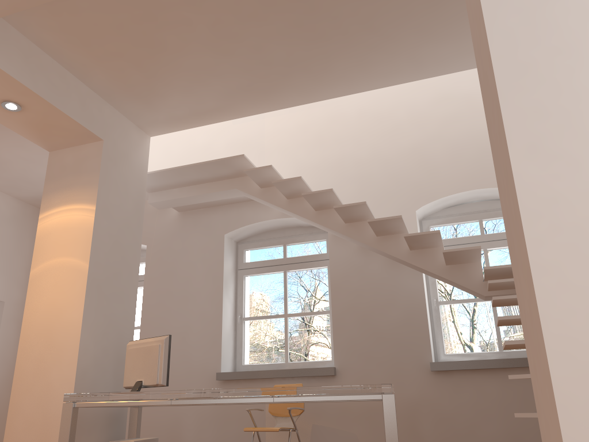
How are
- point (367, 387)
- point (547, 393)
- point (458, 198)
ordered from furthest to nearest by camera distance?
point (458, 198) > point (367, 387) > point (547, 393)

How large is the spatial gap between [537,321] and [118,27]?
3.71 meters

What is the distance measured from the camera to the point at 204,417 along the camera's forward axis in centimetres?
557

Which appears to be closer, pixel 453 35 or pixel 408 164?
pixel 453 35

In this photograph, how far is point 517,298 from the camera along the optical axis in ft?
5.57

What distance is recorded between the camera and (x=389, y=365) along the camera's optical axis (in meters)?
5.11

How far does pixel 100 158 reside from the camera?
15.3 ft

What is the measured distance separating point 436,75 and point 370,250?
1.75 metres

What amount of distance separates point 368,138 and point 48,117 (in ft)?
11.1

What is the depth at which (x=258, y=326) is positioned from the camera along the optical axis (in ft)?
26.1

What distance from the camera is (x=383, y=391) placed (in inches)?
126

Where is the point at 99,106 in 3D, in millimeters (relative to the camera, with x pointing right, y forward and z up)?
(-1813, 4735, 1060)

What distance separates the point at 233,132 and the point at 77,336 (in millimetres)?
3443

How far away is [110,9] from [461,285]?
11.8 feet

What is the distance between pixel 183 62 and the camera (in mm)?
4324

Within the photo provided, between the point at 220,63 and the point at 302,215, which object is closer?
the point at 220,63

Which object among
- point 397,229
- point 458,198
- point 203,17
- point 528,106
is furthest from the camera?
point 458,198

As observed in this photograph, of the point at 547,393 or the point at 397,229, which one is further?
the point at 397,229

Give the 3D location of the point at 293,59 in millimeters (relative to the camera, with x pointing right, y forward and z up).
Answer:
(-12, 4320, 1366)

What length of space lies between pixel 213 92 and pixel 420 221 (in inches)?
107

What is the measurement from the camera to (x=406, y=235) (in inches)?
170

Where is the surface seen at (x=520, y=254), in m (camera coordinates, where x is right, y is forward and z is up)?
(0.64, 1.45, -0.09)

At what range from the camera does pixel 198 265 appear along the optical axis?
20.4 ft
